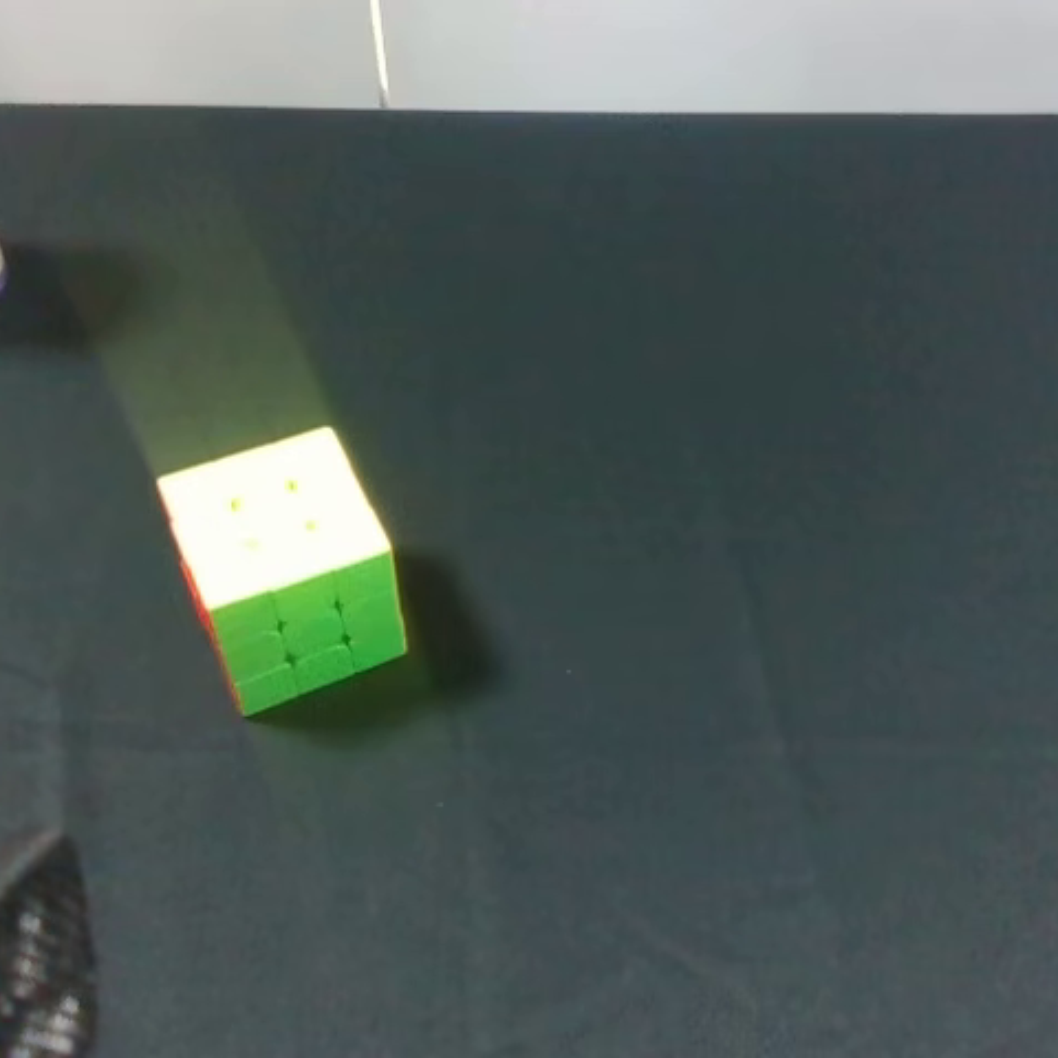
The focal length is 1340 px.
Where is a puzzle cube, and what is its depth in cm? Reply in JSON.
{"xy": [281, 541], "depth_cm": 39.6}
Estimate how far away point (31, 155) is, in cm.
61.4
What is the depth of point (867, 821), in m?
0.41
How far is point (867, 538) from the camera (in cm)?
48.0
